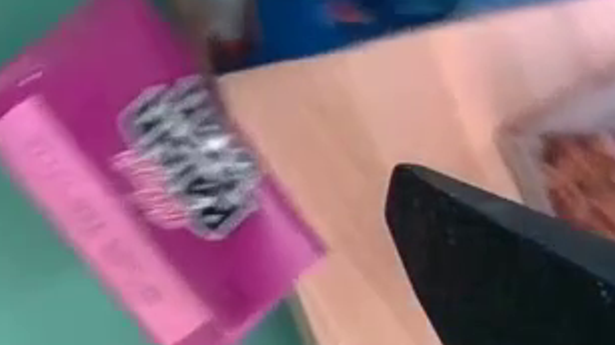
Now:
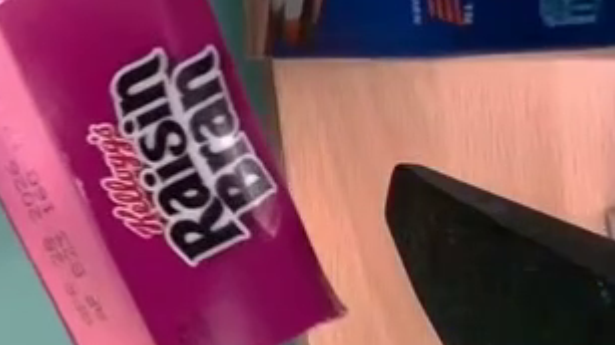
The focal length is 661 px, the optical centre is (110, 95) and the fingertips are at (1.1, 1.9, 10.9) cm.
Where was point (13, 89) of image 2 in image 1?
[55, 143]
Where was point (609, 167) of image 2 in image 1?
[490, 101]
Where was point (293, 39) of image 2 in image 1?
[241, 53]
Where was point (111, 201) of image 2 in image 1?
[146, 207]
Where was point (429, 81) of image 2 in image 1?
[343, 64]
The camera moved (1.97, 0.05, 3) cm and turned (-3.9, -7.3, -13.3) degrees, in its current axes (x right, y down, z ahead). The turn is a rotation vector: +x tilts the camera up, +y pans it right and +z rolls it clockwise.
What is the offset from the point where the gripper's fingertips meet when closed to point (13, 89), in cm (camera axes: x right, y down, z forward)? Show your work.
In image 1: (55, 143)
Lens distortion: small
Without the rotation = (55, 143) rotated by (3.9, 7.3, 13.3) degrees = (134, 94)
Shift in x = 134 - 13 = 121 px
Pixels from centre = 134 - 110 = 24 px
Depth = (focal length * move right - pixels from centre * move ahead) / shift = (661 * 1.97 - 24 * 3) / 121 = (1302.17 - 72) / 121 = 1230.17 / 121 = 10.2 cm
Right of the camera = (x - centre x) * depth / focal length = (13 - 110) * 10.2 / 661 = -1.5 cm
Down from the camera = (y - centre y) * depth / focal length = (89 - 95) * 10.2 / 661 = -0.1 cm
Offset = (right, down, depth) - fingertips = (-1.5, -0.1, 10.2) - (1.1, 1.9, 10.9) = (-2.6, -2.0, -0.7) cm
If I closed now, would that point be between the fingertips? no
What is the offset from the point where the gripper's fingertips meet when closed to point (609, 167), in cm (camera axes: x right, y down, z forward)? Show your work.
In image 1: (490, 101)
Lens distortion: small
Without the rotation = (490, 101) rotated by (3.9, 7.3, 13.3) degrees = (602, 160)
Shift in x = 602 - 609 = -7 px, too small to triangulate
Depth by eye ~ 19.8 cm
Right of the camera ~ 15.2 cm
Down from the camera ~ 2.2 cm
Offset = (right, down, depth) - fingertips = (15.2, 2.2, 19.8) - (1.1, 1.9, 10.9) = (14.1, 0.3, 8.9) cm
If I closed now, would that point be between the fingertips? no
